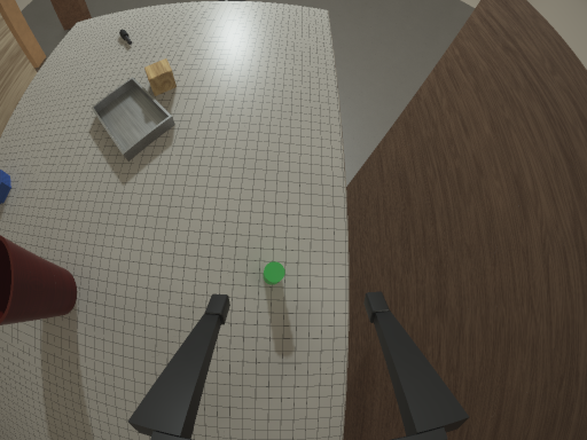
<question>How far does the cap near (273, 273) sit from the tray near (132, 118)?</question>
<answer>23 centimetres.</answer>
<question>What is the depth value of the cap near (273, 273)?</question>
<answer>19 centimetres.</answer>
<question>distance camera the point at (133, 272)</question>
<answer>20 centimetres.</answer>
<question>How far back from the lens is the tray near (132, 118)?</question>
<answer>24 centimetres.</answer>
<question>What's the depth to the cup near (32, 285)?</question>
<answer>12 centimetres.</answer>
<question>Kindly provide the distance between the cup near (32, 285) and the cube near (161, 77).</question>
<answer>24 centimetres.</answer>
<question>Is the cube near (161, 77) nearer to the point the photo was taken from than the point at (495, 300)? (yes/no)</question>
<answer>Yes.</answer>
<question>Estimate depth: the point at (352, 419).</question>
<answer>74 centimetres.</answer>
